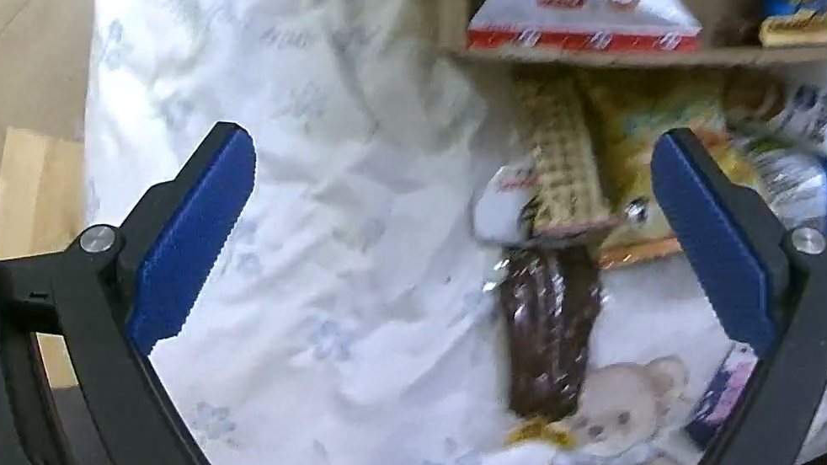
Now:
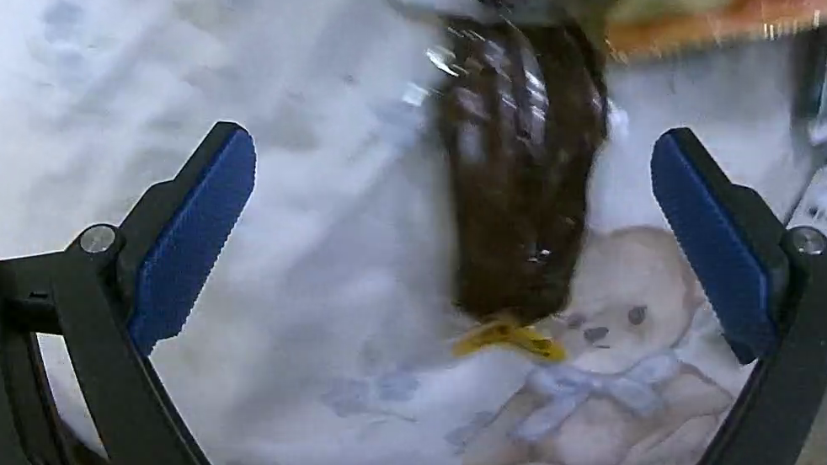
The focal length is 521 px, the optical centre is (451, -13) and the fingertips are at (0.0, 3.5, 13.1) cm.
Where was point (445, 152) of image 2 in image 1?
[504, 320]
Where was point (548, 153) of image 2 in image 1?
[566, 320]
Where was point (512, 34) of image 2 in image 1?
[544, 253]
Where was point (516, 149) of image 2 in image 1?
[547, 317]
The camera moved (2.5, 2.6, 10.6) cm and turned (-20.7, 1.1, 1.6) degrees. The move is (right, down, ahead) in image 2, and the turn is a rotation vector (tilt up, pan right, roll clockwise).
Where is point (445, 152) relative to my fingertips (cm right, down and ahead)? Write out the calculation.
Match in image 1: (504, 320)
Lens distortion: too large to triangulate
Depth ≈ 14.1 cm
Right of the camera = (x − centre x) × depth ÷ focal length = (445 − 451) × 14.1 ÷ 521 = -0.2 cm
Down from the camera = (y − centre y) × depth ÷ focal length = (152 − (-13)) × 14.1 ÷ 521 = 4.5 cm
Offset = (right, down, depth) − fingertips = (-0.2, 4.5, 14.1) − (0.0, 3.5, 13.1) = (-0.2, 1.0, 1.0) cm
Between the fingers? maybe
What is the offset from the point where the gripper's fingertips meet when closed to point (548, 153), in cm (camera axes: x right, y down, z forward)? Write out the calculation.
Match in image 1: (566, 320)
Lens distortion: too large to triangulate
Depth ≈ 13.8 cm
Right of the camera ≈ 2.7 cm
Down from the camera ≈ 4.6 cm
Offset = (right, down, depth) − fingertips = (2.7, 4.6, 13.8) − (0.0, 3.5, 13.1) = (2.7, 1.1, 0.7) cm
Between the fingers? maybe
